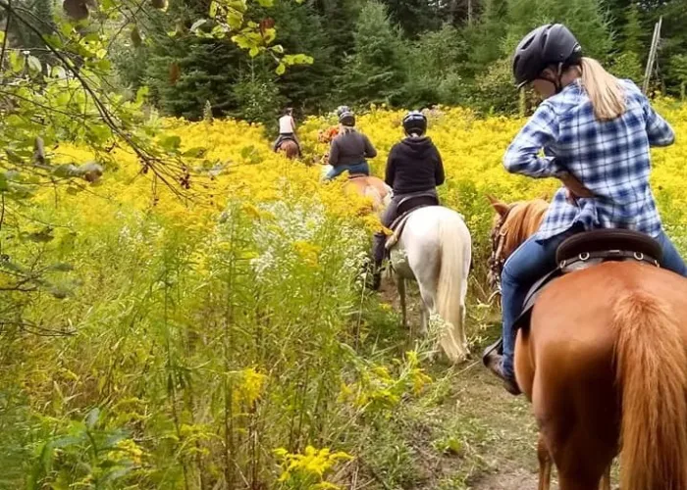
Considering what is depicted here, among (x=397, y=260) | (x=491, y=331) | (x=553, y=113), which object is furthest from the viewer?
(x=491, y=331)

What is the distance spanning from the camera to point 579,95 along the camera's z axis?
11.1ft

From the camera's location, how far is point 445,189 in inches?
404

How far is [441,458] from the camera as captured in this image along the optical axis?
5.12m

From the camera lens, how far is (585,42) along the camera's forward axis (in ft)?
87.2

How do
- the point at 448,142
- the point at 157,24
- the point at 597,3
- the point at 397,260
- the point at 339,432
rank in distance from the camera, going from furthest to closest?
the point at 597,3 → the point at 448,142 → the point at 397,260 → the point at 339,432 → the point at 157,24

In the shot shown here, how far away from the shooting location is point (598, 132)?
3.36 meters

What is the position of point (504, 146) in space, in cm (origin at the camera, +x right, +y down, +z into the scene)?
(317, -194, 1434)

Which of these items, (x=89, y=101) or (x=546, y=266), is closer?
(x=89, y=101)

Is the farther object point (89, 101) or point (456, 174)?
point (456, 174)

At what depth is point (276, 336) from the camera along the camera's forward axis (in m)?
3.76

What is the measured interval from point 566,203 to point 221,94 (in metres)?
21.2

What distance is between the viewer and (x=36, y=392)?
338 centimetres

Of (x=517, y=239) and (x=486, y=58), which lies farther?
(x=486, y=58)

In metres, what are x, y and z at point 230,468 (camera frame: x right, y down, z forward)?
(-0.55, 1.09, 3.55)

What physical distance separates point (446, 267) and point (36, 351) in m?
4.37

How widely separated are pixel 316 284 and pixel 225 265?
543mm

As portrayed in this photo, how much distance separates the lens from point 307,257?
3570mm

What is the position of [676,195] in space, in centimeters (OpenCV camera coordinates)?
(416, -62, 912)

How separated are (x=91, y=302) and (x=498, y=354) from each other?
2.44 metres

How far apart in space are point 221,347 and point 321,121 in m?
17.7

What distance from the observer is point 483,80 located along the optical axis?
25359 millimetres

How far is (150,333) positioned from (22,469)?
3.43 ft
